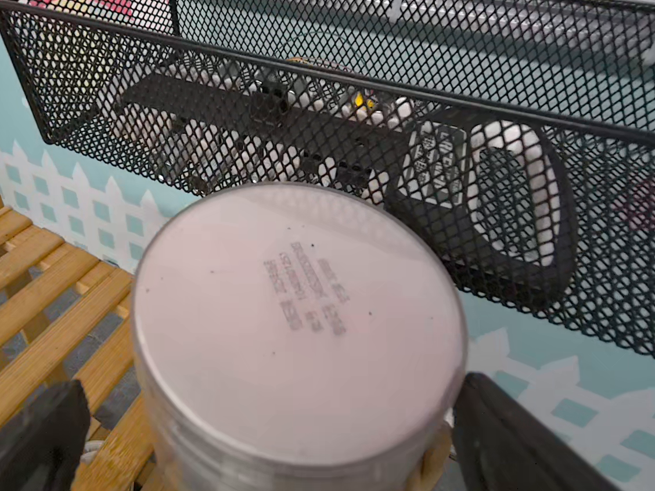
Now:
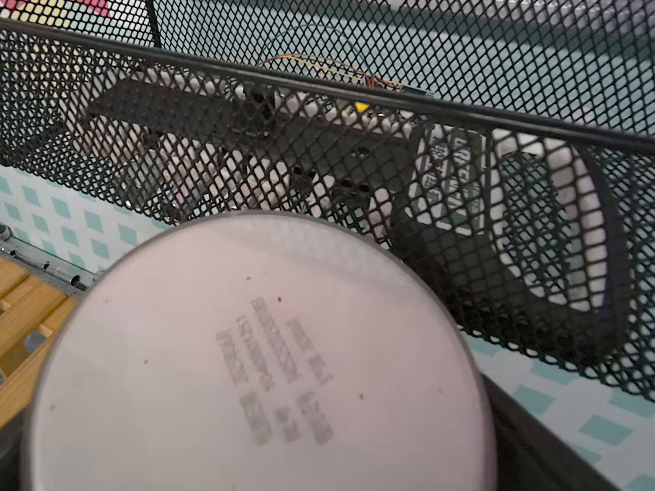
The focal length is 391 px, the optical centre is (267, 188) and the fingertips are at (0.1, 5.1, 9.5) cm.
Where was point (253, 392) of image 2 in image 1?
[290, 299]
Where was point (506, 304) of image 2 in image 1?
[477, 258]
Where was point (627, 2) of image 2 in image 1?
[586, 23]
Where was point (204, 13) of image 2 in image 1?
[223, 18]
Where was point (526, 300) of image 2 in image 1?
[492, 254]
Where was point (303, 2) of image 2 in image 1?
[313, 12]
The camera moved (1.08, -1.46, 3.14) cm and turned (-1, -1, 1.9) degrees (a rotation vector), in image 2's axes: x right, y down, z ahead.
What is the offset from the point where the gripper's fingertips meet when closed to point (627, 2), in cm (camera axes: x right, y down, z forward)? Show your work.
In image 1: (586, 23)
Lens distortion: small
Corrected for the turn = (586, 23) rotated by (1, 1, -1.9) degrees = (594, 2)
Parallax in x = 594 - 627 = -33 px
Pixels from centre = 594 - 267 = 327 px
Depth = (focal length × move right - pixels from centre × move ahead) / parallax = (391 × 1.08 - 327 × 3.14) / (-33) = (422.28 - 1026.78) / (-33) = -604.5 / (-33) = 18.3 cm
Right of the camera ≈ 16.9 cm
Down from the camera ≈ -8.2 cm
From the fingertips = (right, down, depth) - fingertips = (16.9, -8.2, 18.3) - (0.1, 5.1, 9.5) = (16.8, -13.3, 8.8) cm
Would the fingertips close on that exact spot? no
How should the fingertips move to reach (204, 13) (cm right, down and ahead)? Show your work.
In image 1: (223, 18)
Lens distortion: small
Corrected for the turn = (223, 18) rotated by (1, 1, -1.9) degrees = (224, 12)
Parallax in x = 224 - 204 = 20 px
Pixels from centre = 224 - 267 = -43 px
Depth = (focal length × move right - pixels from centre × move ahead) / parallax = (391 × 1.08 - (-43) × 3.14) / 20 = (422.28 - (-135.02)) / 20 = 557.3 / 20 = 27.9 cm
Right of the camera ≈ -4.5 cm
Down from the camera ≈ -11.7 cm
From the fingertips = (right, down, depth) - fingertips = (-4.5, -11.7, 27.9) - (0.1, 5.1, 9.5) = (-4.6, -16.8, 18.4) cm
Would the fingertips close on that exact spot? no
